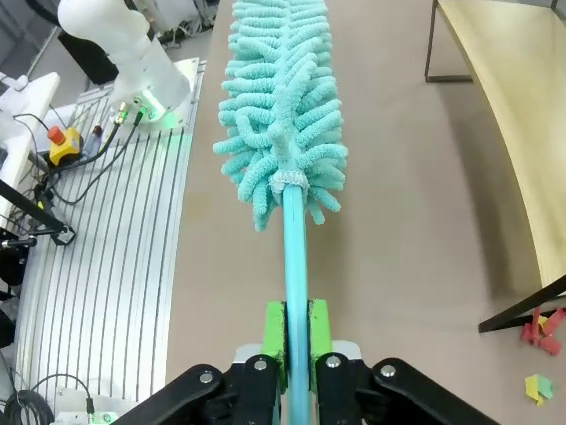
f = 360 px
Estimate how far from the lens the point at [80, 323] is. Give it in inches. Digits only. 25.7
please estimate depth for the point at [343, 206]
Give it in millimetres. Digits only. 464
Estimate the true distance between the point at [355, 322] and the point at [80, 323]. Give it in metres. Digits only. 0.573
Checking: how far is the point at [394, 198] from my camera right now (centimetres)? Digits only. 44.7
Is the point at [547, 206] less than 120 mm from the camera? no
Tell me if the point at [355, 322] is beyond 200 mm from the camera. yes
